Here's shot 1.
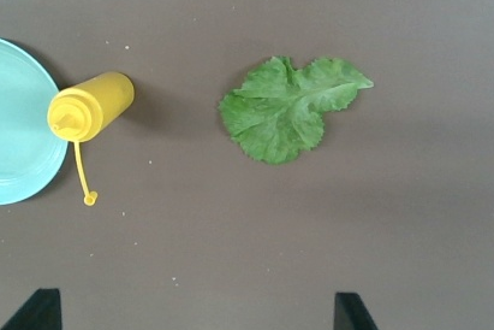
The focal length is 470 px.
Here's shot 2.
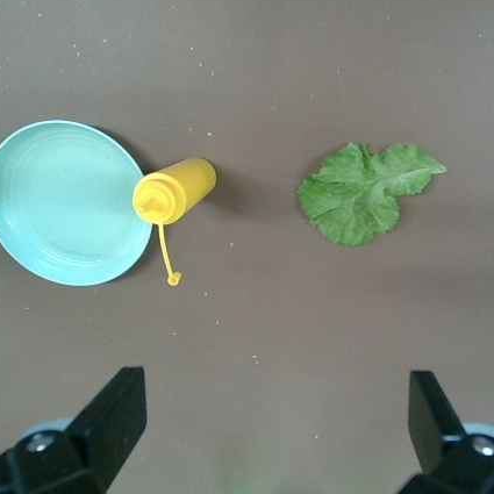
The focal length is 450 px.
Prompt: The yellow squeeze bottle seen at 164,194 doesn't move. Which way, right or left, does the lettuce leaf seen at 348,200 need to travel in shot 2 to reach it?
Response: left

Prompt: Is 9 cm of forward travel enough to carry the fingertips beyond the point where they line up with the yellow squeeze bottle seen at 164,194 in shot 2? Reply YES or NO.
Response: NO

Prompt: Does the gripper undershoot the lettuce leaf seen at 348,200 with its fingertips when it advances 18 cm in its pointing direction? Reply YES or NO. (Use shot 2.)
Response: YES

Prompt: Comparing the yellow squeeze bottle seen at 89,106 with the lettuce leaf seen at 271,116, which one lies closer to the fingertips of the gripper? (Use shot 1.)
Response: the yellow squeeze bottle

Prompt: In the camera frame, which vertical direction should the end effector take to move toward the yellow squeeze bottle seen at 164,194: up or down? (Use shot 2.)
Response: up

